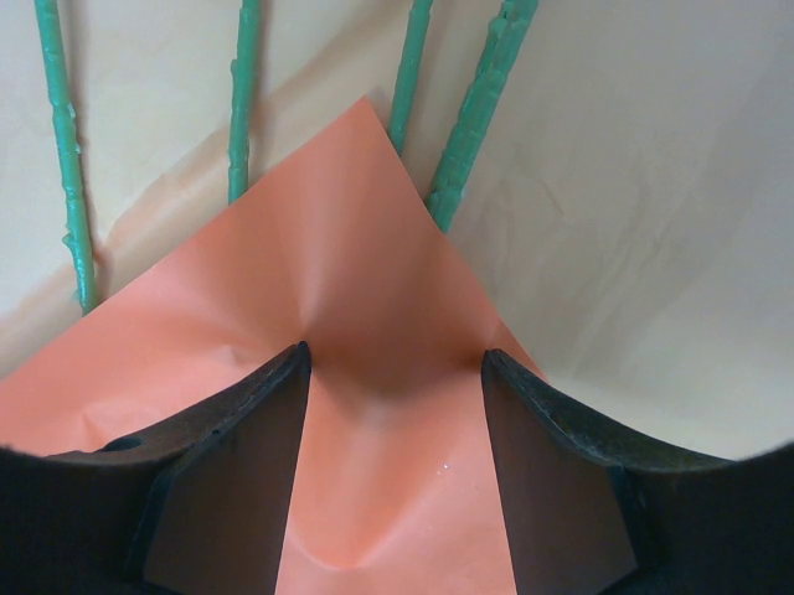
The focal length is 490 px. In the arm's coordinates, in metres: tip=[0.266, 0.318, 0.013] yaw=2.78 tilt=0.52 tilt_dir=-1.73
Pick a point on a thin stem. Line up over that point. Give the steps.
Thin stem: pixel (243, 67)
Where the gripper would land: (393, 358)
Offset right in the image ≈ -0.037 m
Offset up in the image ≈ 0.081 m
Image right, in the arm's axes = (cos(yaw), sin(yaw)) = (cos(2.78), sin(2.78)) = (-0.935, 0.354)
Image up, in the arm's axes = (-sin(yaw), cos(yaw)) = (-0.354, -0.935)
Move = offset right × image right + offset up × image up = -0.037 × (-0.935, 0.354) + 0.081 × (-0.354, -0.935) = (0.006, -0.089) m
Goal = tip + move = (0.266, 0.318) + (0.006, -0.089) = (0.272, 0.229) m
Distance to move = √(0.006² + (-0.089)²) = 0.089 m
Lined up to begin with (within 0.02 m)? 0.089 ≥ 0.02, so no
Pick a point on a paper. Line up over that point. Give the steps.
Paper: pixel (329, 257)
Where the gripper would land: (393, 358)
Offset right in the image ≈ -0.017 m
Offset up in the image ≈ 0.032 m
Image right, in the arm's axes = (cos(yaw), sin(yaw)) = (cos(2.78), sin(2.78)) = (-0.935, 0.354)
Image up, in the arm's axes = (-sin(yaw), cos(yaw)) = (-0.354, -0.935)
Move = offset right × image right + offset up × image up = -0.017 × (-0.935, 0.354) + 0.032 × (-0.354, -0.935) = (0.005, -0.036) m
Goal = tip + move = (0.266, 0.318) + (0.005, -0.036) = (0.271, 0.282) m
Distance to move = √(0.005² + (-0.036)²) = 0.036 m
Lined up to begin with (within 0.02 m)? 0.036 ≥ 0.02, so no
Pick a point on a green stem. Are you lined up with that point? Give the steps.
Green stem: pixel (509, 27)
Where the gripper would land: (393, 358)
Offset right in the image ≈ 0.028 m
Offset up in the image ≈ 0.090 m
Image right, in the arm's axes = (cos(yaw), sin(yaw)) = (cos(2.78), sin(2.78)) = (-0.935, 0.354)
Image up, in the arm's axes = (-sin(yaw), cos(yaw)) = (-0.354, -0.935)
Move = offset right × image right + offset up × image up = 0.028 × (-0.935, 0.354) + 0.090 × (-0.354, -0.935) = (-0.058, -0.074) m
Goal = tip + move = (0.266, 0.318) + (-0.058, -0.074) = (0.208, 0.244) m
Distance to move = √((-0.058)² + (-0.074)²) = 0.094 m
Lined up (within 0.02 m)? 0.094 ≥ 0.02, so no
